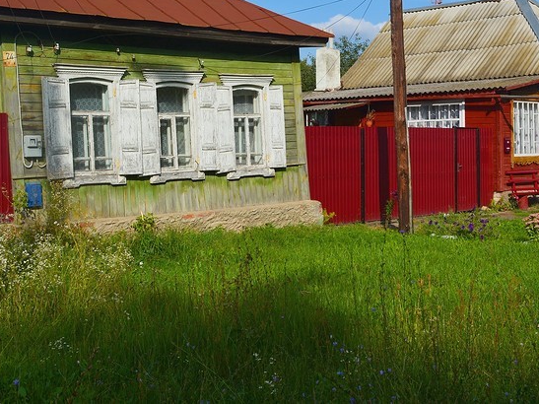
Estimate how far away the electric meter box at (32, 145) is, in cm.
1085.9
